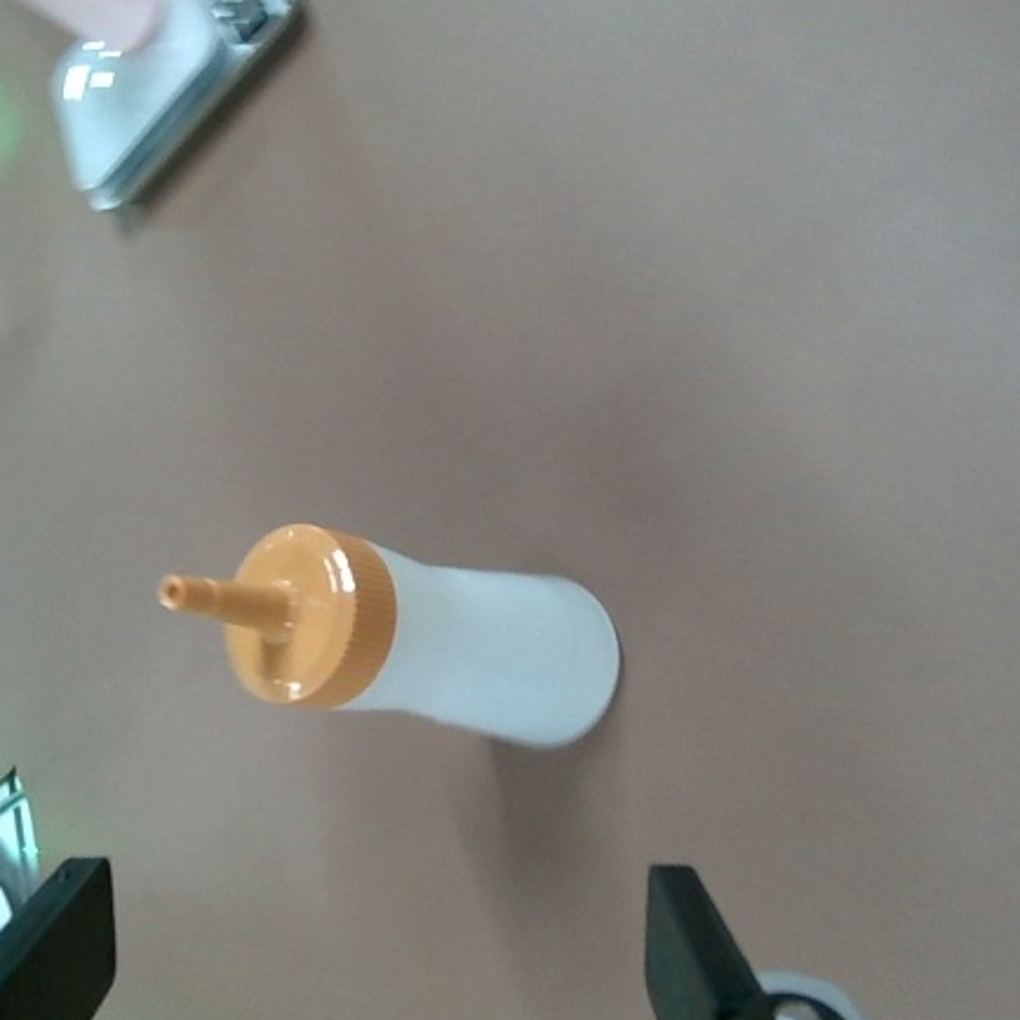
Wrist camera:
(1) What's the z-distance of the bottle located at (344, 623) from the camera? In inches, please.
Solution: About 9.8in from the camera.
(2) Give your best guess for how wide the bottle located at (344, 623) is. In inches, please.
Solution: Looks like 1.9in.
